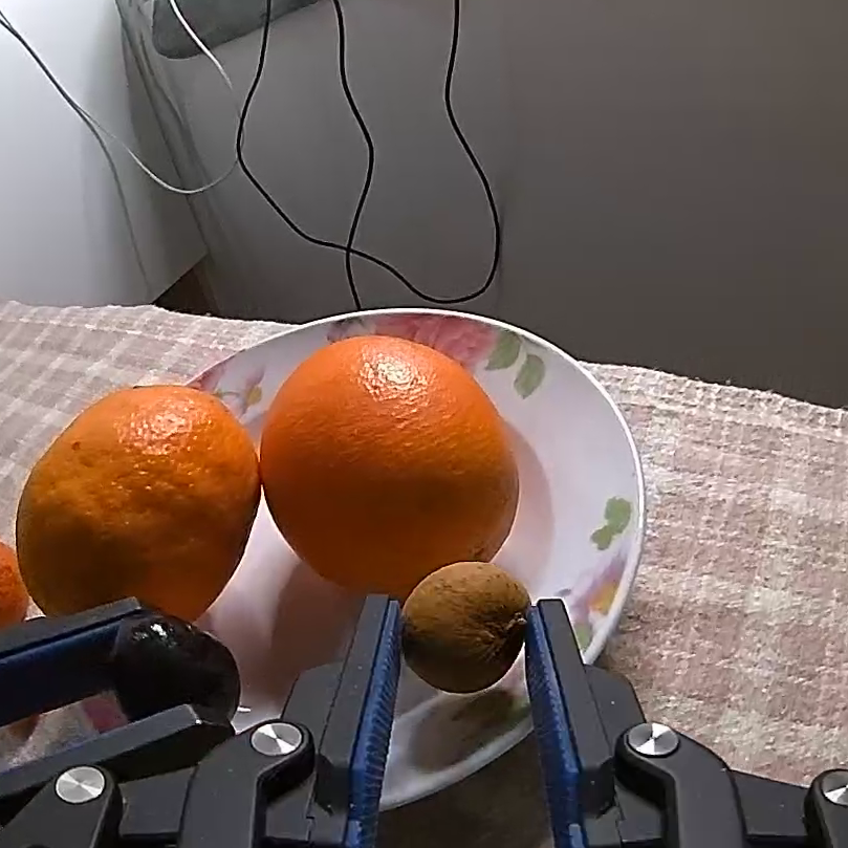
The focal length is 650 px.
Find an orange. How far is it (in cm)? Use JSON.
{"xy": [390, 479], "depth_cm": 14.0}
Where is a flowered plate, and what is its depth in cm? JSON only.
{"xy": [577, 536], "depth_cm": 16.3}
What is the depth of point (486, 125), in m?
0.47
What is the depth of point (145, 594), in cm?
13.1
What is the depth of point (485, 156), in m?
0.49
